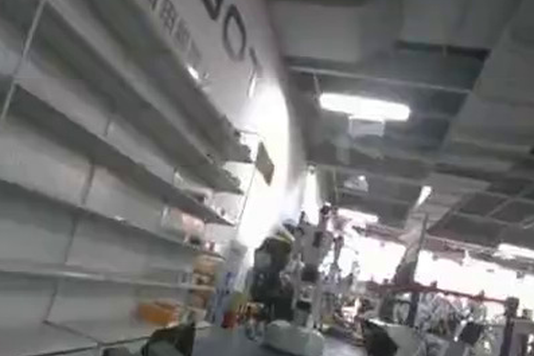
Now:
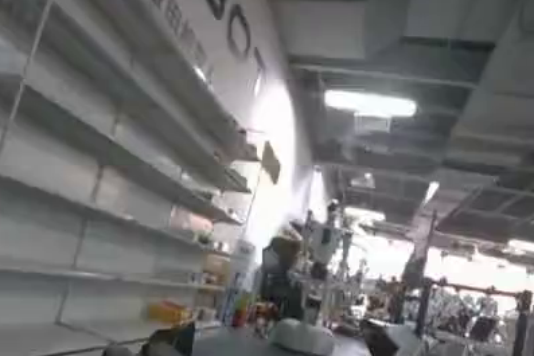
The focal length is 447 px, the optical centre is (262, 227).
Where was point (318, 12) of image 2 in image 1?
[314, 15]
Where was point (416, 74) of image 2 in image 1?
[410, 79]
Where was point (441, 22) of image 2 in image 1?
[436, 28]
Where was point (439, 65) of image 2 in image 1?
[433, 70]
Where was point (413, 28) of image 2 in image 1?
[408, 34]
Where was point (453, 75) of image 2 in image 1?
[447, 81]
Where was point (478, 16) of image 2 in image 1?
[472, 23]
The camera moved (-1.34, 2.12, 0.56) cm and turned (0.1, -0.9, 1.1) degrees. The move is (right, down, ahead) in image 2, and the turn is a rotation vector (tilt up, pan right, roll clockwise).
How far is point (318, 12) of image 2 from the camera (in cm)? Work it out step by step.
In image 1: (314, 15)
Lens distortion: small
Corrected for the turn = (314, 15) rotated by (-0.1, 0.9, -1.1) degrees = (317, 15)
Disparity in y = 15 − 12 = 3 px, too small to triangulate
Estimated depth ≈ 441.8 cm
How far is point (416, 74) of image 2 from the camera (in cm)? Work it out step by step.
In image 1: (410, 79)
Lens distortion: small
Corrected for the turn = (410, 79) rotated by (-0.1, 0.9, -1.1) degrees = (415, 76)
Disparity in y = 76 − 74 = 2 px, too small to triangulate
Estimated depth ≈ 506.1 cm
